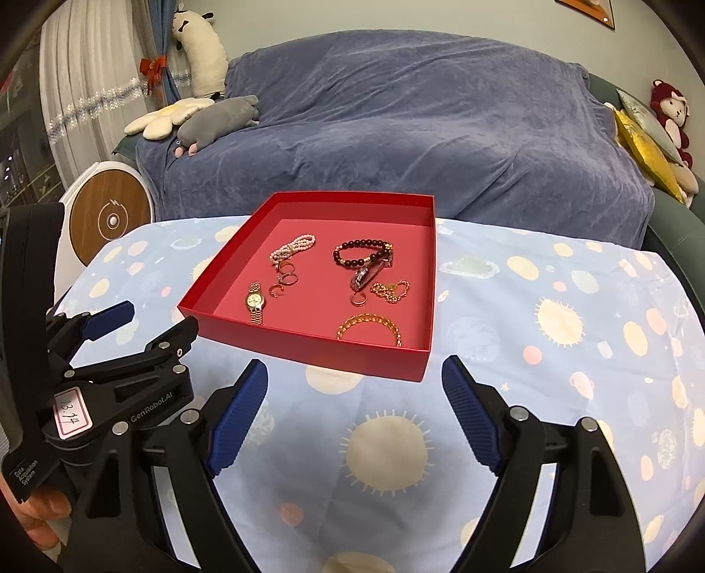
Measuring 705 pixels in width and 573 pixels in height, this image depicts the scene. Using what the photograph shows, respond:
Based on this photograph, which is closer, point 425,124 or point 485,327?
point 485,327

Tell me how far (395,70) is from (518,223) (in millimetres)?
833

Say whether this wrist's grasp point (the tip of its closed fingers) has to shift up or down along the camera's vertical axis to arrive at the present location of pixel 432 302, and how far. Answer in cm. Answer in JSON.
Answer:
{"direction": "up", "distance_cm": 2.3}

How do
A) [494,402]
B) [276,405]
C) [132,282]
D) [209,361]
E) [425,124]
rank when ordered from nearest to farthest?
1. [494,402]
2. [276,405]
3. [209,361]
4. [132,282]
5. [425,124]

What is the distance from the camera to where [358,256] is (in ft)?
1.11

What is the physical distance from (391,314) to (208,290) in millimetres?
204

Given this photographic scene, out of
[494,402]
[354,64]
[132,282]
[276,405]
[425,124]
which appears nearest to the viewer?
[494,402]

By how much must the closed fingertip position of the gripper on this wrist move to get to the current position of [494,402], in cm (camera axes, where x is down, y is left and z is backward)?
(0.1, -4.5, 5.5)

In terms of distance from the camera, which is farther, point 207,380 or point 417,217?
point 417,217

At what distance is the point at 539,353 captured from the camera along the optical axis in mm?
213

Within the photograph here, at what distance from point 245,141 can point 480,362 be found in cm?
107.2

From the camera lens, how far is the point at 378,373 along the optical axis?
0.22m

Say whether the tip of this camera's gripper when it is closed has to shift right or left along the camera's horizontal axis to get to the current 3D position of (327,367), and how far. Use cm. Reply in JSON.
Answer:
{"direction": "left", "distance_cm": 2.3}

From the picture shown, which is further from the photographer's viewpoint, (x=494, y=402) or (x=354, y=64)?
(x=354, y=64)

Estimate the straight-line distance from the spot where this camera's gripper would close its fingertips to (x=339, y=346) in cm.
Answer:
7.0

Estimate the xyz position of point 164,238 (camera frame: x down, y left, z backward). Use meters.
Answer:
(-0.093, 0.371, -0.436)

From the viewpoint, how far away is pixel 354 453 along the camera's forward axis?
0.17m

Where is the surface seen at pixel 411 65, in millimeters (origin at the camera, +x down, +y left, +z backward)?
(-973, -260, -880)

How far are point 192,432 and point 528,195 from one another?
0.92 metres

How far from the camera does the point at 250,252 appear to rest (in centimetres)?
35.0

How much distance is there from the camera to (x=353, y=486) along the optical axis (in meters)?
0.15

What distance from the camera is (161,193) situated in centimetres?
97.9

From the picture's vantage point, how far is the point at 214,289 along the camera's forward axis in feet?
0.94

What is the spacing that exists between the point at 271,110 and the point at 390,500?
1535 millimetres

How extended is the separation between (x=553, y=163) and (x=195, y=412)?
0.99m

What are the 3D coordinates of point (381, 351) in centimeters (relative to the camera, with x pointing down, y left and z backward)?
(4.6, -2.1, -18.9)

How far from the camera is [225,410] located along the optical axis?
0.07 m
